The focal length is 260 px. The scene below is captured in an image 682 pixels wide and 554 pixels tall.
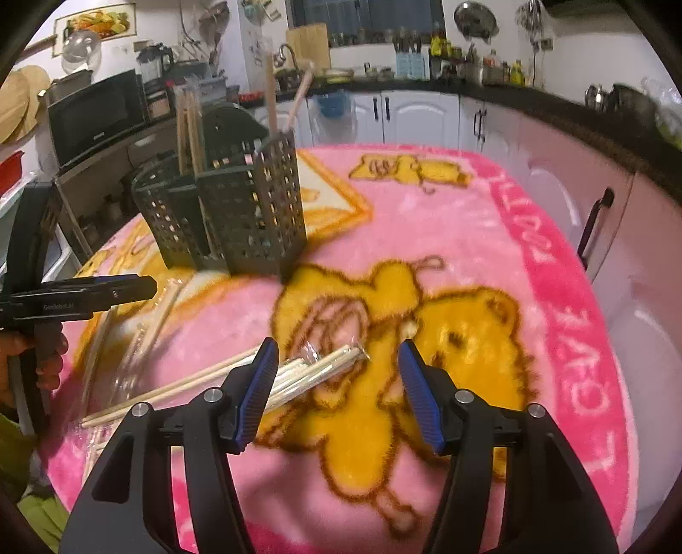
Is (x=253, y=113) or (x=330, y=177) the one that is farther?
(x=253, y=113)

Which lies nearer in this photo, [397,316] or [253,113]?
[397,316]

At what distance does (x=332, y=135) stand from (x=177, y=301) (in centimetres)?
137.2

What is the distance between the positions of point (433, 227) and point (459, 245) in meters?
0.041

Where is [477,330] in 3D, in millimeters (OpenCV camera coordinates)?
(102, 37, 171)

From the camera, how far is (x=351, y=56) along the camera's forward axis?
4.352 feet

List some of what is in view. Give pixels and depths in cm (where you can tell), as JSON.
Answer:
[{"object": "microwave", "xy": [98, 115]}, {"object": "holder", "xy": [239, 213], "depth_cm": 19.8}]

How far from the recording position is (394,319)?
189mm

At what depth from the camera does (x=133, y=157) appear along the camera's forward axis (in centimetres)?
97.3

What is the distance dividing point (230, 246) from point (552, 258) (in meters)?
0.326

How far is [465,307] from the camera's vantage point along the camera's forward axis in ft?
0.612

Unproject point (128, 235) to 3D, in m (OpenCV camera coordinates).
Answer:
(-0.416, -0.089, 0.391)

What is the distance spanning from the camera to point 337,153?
21.27 inches

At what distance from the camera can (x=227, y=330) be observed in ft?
0.646

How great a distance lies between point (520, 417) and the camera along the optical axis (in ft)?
0.210

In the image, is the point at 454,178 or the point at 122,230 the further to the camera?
the point at 122,230

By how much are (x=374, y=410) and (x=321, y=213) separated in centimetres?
24.5

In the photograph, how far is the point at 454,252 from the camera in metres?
0.238
